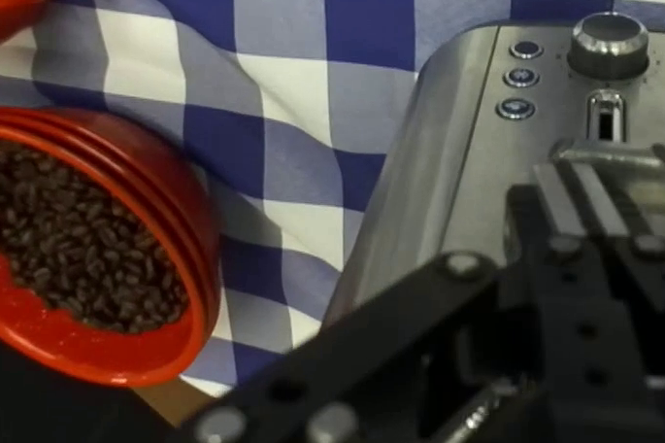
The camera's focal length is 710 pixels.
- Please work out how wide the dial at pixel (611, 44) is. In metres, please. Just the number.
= 0.024
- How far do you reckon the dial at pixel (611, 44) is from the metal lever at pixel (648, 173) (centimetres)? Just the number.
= 6.2
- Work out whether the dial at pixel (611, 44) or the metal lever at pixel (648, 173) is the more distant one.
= dial
